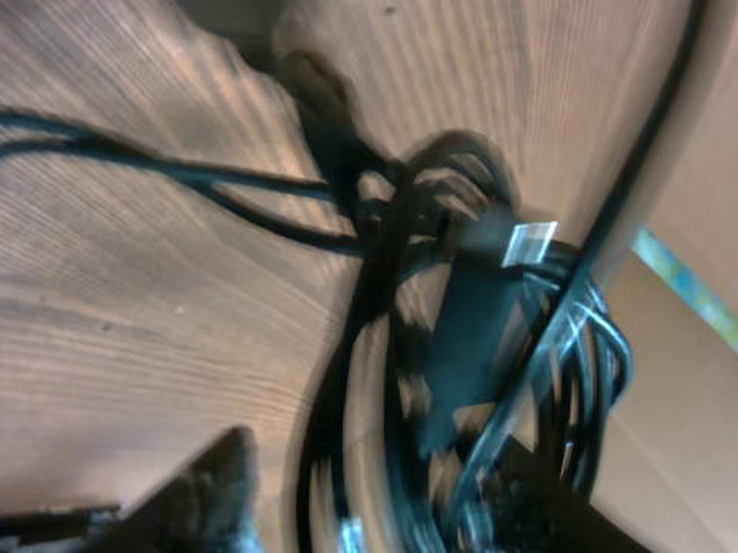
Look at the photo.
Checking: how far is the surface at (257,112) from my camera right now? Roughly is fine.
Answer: Around 22 centimeters.
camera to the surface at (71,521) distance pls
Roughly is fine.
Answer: Around 43 centimeters.
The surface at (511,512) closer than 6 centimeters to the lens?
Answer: No.
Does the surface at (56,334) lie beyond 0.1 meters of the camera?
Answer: Yes.
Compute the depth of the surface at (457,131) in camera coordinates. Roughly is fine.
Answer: Around 31 centimeters.
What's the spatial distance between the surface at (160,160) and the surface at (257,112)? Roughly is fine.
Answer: Around 5 centimeters.
